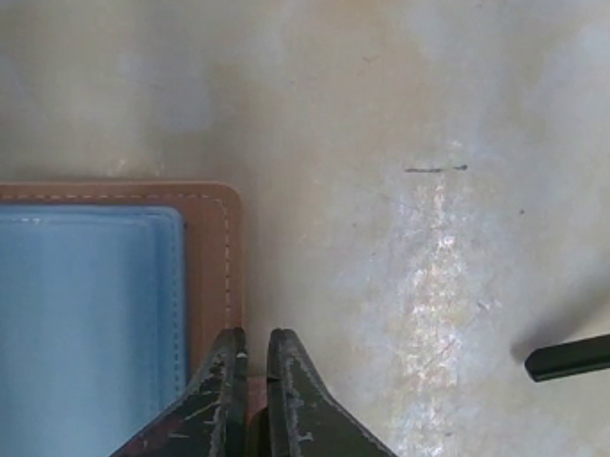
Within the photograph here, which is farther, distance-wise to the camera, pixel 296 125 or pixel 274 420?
pixel 296 125

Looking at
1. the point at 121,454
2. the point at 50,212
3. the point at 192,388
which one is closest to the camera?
the point at 121,454

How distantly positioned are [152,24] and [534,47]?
0.246 feet

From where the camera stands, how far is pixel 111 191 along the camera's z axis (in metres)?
0.151

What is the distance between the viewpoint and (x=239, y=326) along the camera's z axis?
0.157m

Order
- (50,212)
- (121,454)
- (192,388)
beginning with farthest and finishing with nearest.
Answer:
(50,212) > (192,388) > (121,454)

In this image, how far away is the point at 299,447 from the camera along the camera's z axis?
0.289ft

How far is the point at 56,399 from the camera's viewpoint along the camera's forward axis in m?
0.153

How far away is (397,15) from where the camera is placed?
150mm

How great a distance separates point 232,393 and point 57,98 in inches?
2.92

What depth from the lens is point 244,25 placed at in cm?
14.8

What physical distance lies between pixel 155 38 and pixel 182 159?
0.078ft

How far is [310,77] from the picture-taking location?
151mm

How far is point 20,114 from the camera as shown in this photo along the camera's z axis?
14.8 cm

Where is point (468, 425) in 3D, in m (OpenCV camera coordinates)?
(0.035, 0.042, 0.165)

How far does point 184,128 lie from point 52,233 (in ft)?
0.108

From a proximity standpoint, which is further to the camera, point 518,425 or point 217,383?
point 518,425

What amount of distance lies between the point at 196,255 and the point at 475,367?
6.3 centimetres

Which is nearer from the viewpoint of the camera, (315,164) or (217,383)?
(217,383)

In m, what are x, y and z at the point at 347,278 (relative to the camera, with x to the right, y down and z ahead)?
(0.009, 0.010, 0.158)

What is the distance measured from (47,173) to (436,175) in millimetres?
77

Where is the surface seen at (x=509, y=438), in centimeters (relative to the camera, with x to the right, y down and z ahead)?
(4.4, 4.5, 16.7)

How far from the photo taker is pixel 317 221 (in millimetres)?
156
